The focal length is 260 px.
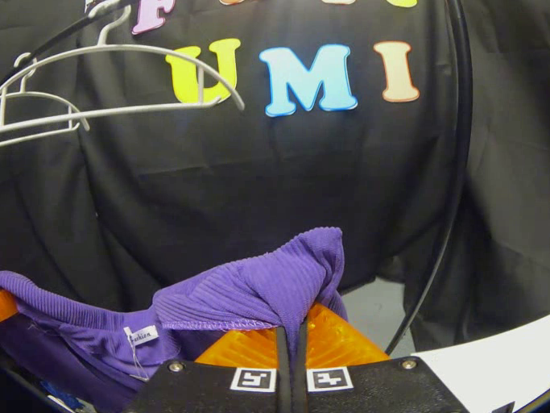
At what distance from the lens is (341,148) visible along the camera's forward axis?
0.835 metres

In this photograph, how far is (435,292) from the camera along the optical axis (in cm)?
83.3

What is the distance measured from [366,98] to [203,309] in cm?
86.6

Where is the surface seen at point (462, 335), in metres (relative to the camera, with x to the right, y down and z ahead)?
(0.639, 0.548, 0.621)

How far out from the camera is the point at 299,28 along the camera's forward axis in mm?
668

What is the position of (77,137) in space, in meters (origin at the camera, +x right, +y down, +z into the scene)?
(-0.724, -0.253, 0.701)

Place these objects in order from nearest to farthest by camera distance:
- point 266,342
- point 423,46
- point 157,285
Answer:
point 266,342 < point 423,46 < point 157,285

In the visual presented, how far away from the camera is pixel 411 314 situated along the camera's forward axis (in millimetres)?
322

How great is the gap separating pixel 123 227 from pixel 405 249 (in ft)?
3.883

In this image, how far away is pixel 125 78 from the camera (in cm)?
71.7

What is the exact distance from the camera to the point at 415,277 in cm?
98.8

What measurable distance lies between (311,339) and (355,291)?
3.598ft

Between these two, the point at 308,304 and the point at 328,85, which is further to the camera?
the point at 328,85

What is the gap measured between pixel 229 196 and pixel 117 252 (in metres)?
0.512

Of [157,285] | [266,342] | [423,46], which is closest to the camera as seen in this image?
[266,342]

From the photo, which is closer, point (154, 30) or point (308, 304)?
point (308, 304)

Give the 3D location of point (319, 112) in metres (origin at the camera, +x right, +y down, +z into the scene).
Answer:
(0.144, -0.348, 0.785)

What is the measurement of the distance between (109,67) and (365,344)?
1097mm

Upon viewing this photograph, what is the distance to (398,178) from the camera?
0.871 meters

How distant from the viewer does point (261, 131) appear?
805mm

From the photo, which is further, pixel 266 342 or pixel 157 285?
pixel 157 285

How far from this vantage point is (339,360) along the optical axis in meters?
0.080

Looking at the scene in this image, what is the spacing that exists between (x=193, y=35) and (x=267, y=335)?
970 mm
